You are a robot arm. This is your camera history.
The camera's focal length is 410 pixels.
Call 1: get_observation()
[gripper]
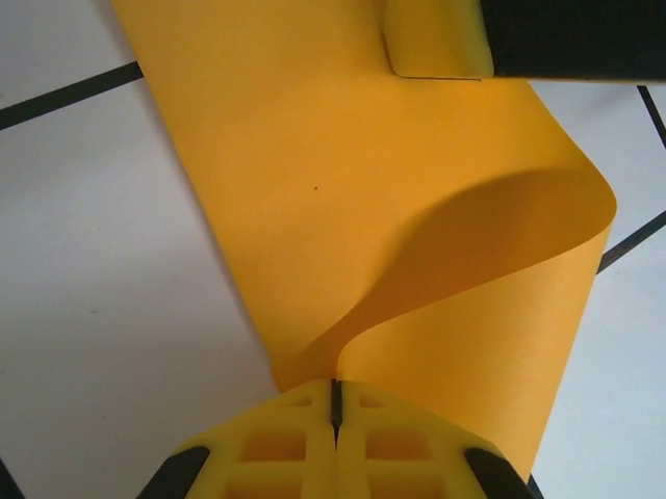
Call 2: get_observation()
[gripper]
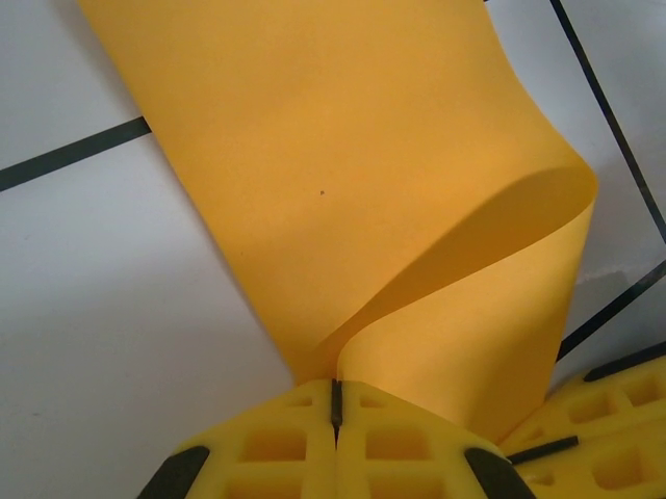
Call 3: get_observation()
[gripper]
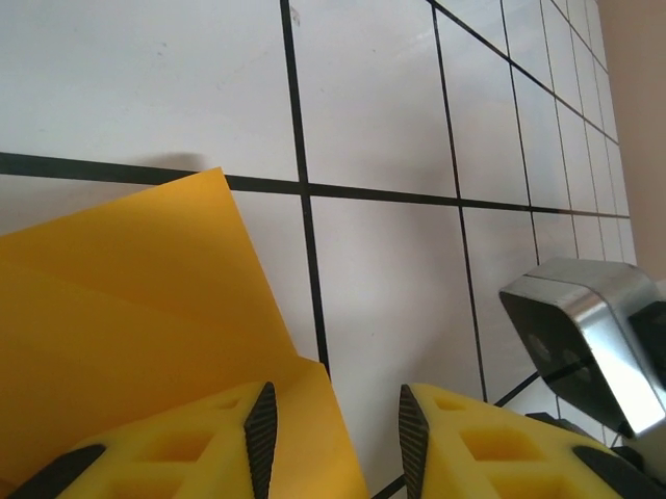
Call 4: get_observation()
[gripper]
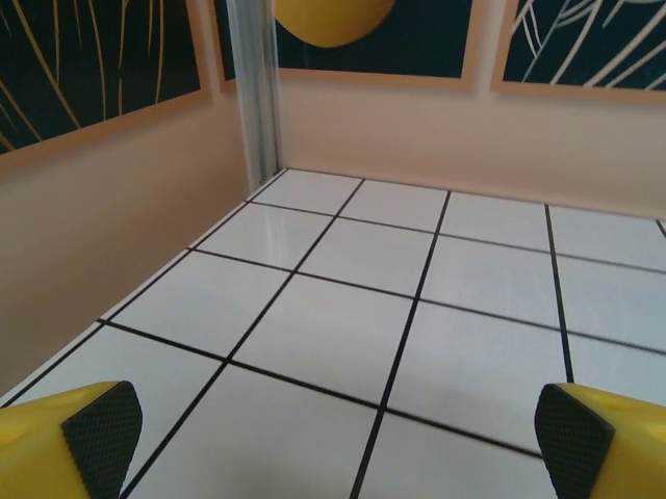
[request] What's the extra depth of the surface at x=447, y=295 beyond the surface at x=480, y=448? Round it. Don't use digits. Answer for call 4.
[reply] ten centimetres
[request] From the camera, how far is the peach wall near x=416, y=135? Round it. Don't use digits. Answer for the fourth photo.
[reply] forty-seven centimetres
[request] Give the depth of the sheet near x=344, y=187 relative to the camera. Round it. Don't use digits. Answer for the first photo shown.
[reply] ten centimetres
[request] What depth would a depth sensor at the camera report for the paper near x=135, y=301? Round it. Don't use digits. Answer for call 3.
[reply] eight centimetres
